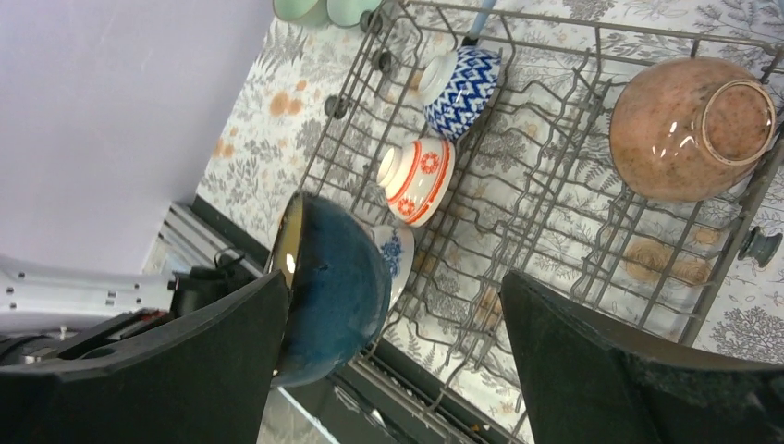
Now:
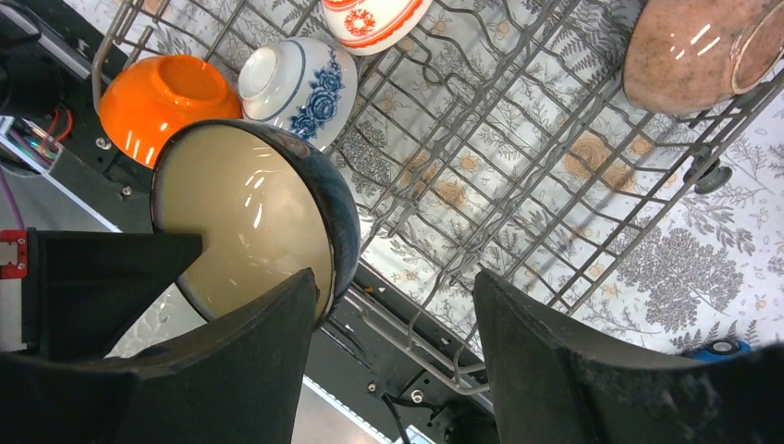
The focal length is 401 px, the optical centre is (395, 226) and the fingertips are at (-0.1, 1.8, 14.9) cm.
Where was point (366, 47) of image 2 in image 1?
[416, 221]
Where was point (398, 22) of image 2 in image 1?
[430, 198]
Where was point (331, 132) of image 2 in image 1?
[399, 286]
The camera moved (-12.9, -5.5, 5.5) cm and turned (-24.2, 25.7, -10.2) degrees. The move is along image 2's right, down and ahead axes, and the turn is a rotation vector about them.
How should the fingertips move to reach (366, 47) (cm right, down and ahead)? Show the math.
In image 1: (416, 221)
Lens distortion: small
With the camera's turn undone = (416, 221) rotated by (24.2, -25.7, 10.2) degrees = (236, 15)
Shift in x = 236 − 366 = -130 px
Pixels from centre = 236 − 395 = -159 px
Depth = (focal length × move right − pixels from centre × move ahead) / shift = (401 × (-12.9) − (-159) × 5.5) / (-130) = (-5172.9 − (-874.5)) / (-130) = -4298.4 / (-130) = 33.1 cm
Right of the camera = (x − centre x) × depth / focal length = (366 − 395) × 33.1 / 401 = -2.4 cm
Down from the camera = (y − centre y) × depth / focal length = (47 − 226) × 33.1 / 401 = -14.8 cm
From the fingertips = (right, down, depth) − fingertips = (-2.4, -14.8, 33.1) − (-0.1, 1.8, 14.9) = (-2.3, -16.6, 18.2) cm
If I closed now, would that point be between the fingertips? no
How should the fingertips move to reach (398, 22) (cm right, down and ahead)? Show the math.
In image 1: (430, 198)
Lens distortion: small
With the camera's turn undone = (430, 198) rotated by (24.2, -25.7, 10.2) degrees = (257, -10)
Shift in x = 257 − 398 = -141 px
Pixels from centre = 257 − 395 = -138 px
Depth = (focal length × move right − pixels from centre × move ahead) / shift = (401 × (-12.9) − (-138) × 5.5) / (-141) = (-5172.9 − (-759)) / (-141) = -4413.9 / (-141) = 31.3 cm
Right of the camera = (x − centre x) × depth / focal length = (398 − 395) × 31.3 / 401 = 0.2 cm
Down from the camera = (y − centre y) × depth / focal length = (22 − 226) × 31.3 / 401 = -15.9 cm
From the fingertips = (right, down, depth) − fingertips = (0.2, -15.9, 31.3) − (-0.1, 1.8, 14.9) = (0.3, -17.7, 16.4) cm
If I closed now, would that point be between the fingertips? no
